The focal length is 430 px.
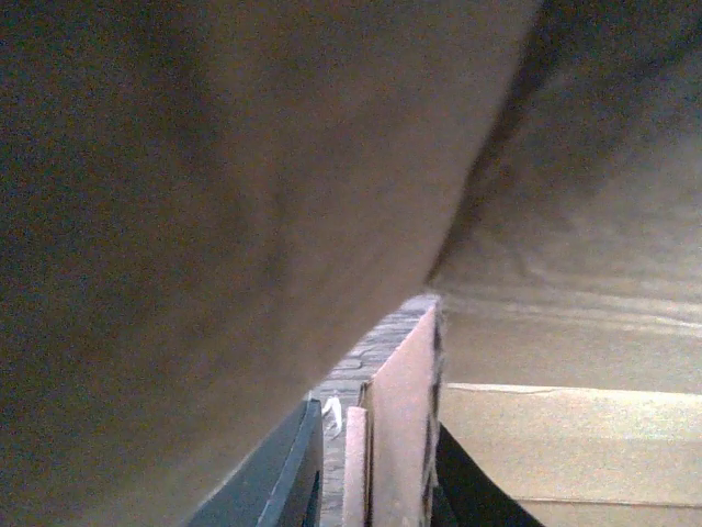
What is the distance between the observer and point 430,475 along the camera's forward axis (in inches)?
2.35

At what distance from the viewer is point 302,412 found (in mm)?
84

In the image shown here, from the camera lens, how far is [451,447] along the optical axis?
0.223 ft

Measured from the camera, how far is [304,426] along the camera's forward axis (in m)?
0.08

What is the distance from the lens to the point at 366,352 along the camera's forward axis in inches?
6.93

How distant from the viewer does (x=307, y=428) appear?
0.08 meters

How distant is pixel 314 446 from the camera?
75 millimetres
